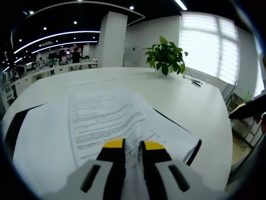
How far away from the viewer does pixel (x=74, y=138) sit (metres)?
The depth is 0.102 m.

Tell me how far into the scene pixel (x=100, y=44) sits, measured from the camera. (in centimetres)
That's 233.2 cm.

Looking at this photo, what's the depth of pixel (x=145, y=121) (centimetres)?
Approximately 16.3 cm.

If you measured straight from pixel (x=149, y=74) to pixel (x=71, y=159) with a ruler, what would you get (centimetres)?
The distance is about 76.1 cm.

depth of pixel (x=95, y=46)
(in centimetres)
Roughly 561.1 cm.

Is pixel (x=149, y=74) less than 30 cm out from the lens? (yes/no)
No

